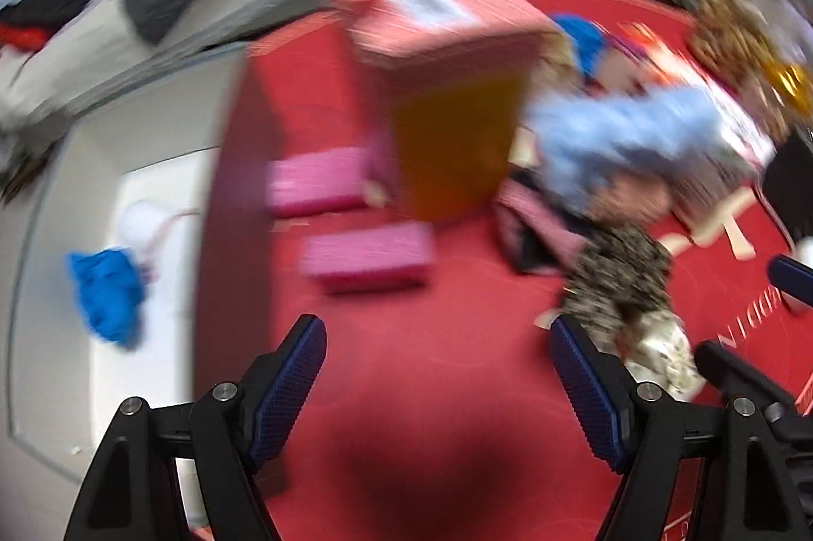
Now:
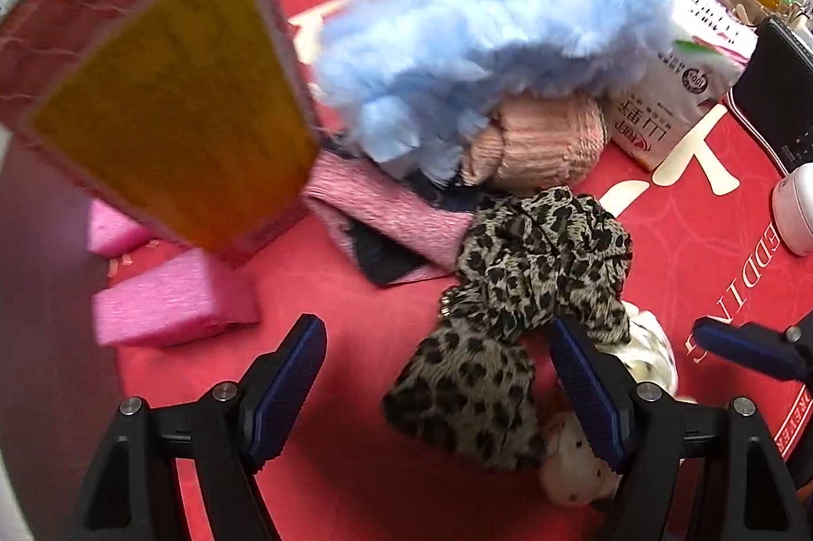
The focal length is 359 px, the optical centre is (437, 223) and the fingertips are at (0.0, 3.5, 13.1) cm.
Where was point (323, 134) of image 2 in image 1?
[514, 166]
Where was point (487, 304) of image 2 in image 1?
[586, 299]
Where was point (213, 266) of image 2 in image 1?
[431, 236]
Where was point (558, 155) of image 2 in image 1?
[639, 209]
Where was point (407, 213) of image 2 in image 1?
[554, 228]
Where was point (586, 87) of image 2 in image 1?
[663, 173]
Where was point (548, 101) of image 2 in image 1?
[639, 176]
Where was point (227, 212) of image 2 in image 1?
[446, 202]
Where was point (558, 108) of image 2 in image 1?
[643, 181]
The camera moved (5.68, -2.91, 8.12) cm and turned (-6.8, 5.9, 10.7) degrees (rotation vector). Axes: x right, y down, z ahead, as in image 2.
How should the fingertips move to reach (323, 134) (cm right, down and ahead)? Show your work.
In image 1: (514, 166)
Lens distortion: small
Corrected for the turn = (514, 166) rotated by (6.8, -5.9, -10.7) degrees = (462, 113)
Parallax in x = 462 − 323 = 139 px
Pixels from centre = 462 − 437 = 25 px
Depth = (focal length × move right − pixels from centre × move ahead) ÷ parallax = (359 × 5.68 − 25 × 8.12) ÷ 139 = (2039.12 − 203) ÷ 139 = 1836.12 ÷ 139 = 13.2 cm
Right of the camera ≈ -4.4 cm
Down from the camera ≈ -3.5 cm
From the fingertips = (right, down, depth) − fingertips = (-4.4, -3.5, 13.2) − (0.0, 3.5, 13.1) = (-4.4, -7.0, 0.1) cm
Between the fingers? no
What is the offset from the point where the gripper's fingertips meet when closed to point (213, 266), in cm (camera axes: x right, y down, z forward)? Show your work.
In image 1: (431, 236)
Lens distortion: too large to triangulate
Depth by eye ≈ 11.3 cm
Right of the camera ≈ -8.2 cm
Down from the camera ≈ 1.6 cm
From the fingertips = (right, down, depth) − fingertips = (-8.2, 1.6, 11.3) − (0.0, 3.5, 13.1) = (-8.2, -1.9, -1.8) cm
Between the fingers? no
